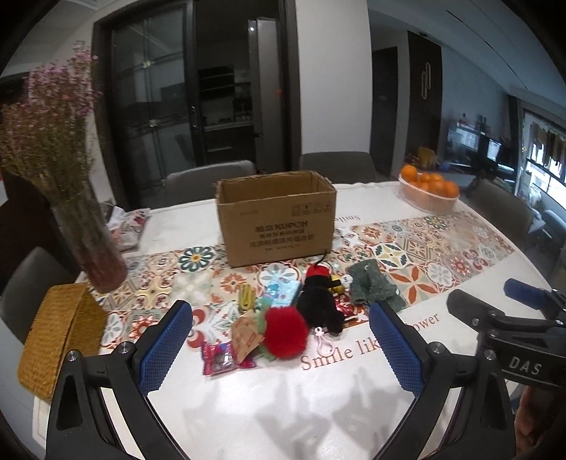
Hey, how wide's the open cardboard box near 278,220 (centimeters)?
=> Roughly 23 centimeters.
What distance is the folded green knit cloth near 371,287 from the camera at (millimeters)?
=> Roughly 348 millimeters.
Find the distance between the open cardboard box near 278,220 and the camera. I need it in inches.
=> Roughly 16 inches.
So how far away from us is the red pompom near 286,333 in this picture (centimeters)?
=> Roughly 28 centimeters.
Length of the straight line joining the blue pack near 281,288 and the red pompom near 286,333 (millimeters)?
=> Roughly 89 millimeters.
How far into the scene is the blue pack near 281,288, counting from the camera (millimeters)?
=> Roughly 353 millimeters.
